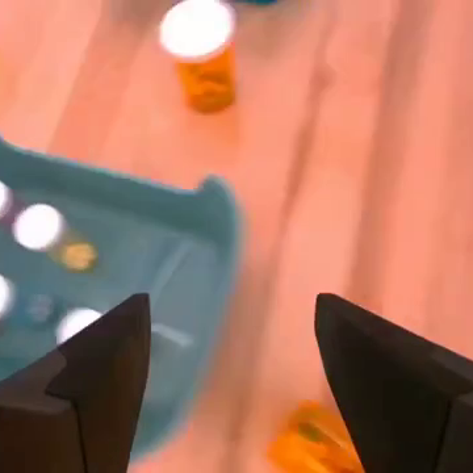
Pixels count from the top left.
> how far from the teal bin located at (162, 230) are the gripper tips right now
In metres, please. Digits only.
0.187
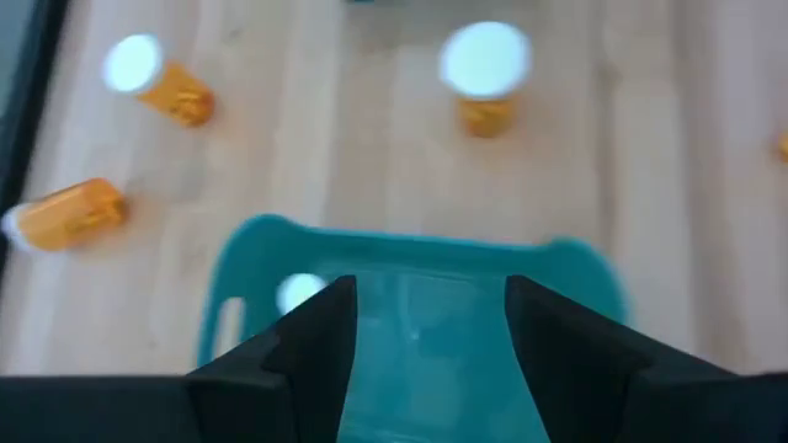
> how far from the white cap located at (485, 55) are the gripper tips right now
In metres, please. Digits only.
0.159
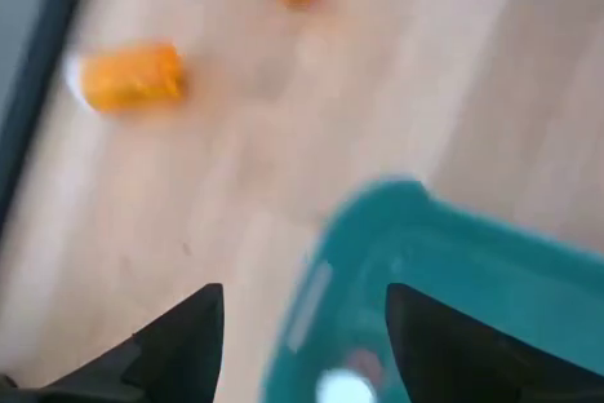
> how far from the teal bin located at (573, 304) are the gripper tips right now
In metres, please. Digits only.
0.182
